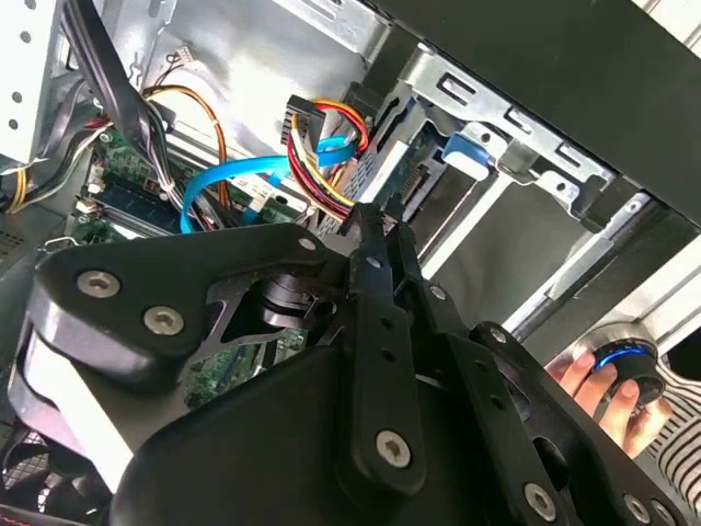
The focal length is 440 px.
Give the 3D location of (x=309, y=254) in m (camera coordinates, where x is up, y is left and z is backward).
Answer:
(0.002, 0.010, -0.112)

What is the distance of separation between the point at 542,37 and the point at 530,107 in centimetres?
1.9

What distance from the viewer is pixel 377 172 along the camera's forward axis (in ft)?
0.559

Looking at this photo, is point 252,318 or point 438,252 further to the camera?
point 438,252

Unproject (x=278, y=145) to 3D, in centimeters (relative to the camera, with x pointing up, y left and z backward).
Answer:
(8.3, 5.0, -31.3)

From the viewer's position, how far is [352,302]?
0.317 feet

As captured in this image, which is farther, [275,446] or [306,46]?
[306,46]

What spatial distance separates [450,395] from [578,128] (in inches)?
3.74

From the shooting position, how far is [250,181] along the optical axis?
266 millimetres

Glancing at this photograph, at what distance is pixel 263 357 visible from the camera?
0.327 metres

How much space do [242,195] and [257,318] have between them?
194mm

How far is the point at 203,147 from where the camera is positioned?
30.9 cm

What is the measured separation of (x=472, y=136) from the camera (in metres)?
0.149

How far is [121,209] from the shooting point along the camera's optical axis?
29.1 centimetres

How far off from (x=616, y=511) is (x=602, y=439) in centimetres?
2.0

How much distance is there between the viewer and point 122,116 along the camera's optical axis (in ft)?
0.610

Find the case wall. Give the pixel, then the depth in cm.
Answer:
(570, 66), 12.3 cm

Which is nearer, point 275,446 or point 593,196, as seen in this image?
point 275,446
